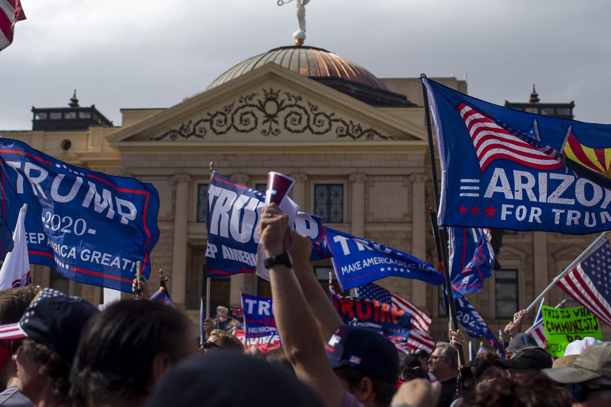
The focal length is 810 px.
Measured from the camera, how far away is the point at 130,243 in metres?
9.05

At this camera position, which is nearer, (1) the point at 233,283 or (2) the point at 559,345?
(2) the point at 559,345

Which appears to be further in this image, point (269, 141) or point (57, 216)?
point (269, 141)

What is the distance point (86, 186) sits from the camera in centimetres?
902

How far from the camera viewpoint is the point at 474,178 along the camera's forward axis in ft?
25.0

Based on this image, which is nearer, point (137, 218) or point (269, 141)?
point (137, 218)

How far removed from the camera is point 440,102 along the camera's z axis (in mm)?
7837

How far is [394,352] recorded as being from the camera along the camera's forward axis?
3.41 meters

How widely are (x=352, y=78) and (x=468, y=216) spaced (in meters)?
35.0

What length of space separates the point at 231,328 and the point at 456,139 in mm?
11619

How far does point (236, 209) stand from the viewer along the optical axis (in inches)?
420

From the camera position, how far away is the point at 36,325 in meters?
2.57

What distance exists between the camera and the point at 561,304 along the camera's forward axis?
46.4ft

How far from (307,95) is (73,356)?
34.1 metres

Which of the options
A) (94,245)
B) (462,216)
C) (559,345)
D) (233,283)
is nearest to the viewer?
(462,216)

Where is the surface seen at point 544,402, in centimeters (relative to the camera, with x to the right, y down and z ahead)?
(66, 55, 225)

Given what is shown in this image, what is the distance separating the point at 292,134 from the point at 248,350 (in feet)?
91.5

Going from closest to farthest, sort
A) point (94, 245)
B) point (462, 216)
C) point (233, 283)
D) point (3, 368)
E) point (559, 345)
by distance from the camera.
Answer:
point (3, 368), point (462, 216), point (94, 245), point (559, 345), point (233, 283)

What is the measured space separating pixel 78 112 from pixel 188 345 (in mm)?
44823

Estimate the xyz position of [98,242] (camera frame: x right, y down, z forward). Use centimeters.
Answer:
(-229, 43, 890)

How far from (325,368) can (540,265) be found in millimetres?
35656

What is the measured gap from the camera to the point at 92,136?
38461 millimetres

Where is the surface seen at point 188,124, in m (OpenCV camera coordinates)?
(-5.28, -3.55, 36.43)
